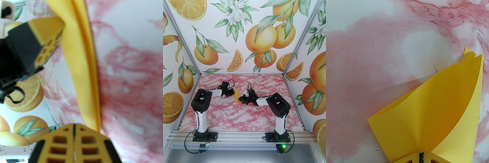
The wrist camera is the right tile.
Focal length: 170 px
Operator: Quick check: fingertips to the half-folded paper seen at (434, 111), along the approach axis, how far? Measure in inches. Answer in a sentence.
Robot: The fingertips would come level with the half-folded paper seen at (434, 111) after a forward move of 0.3 in.
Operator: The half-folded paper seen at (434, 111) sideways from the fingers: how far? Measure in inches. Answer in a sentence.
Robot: Seen from the wrist camera, the half-folded paper seen at (434, 111) is offset from the fingertips by 0.5 in right.
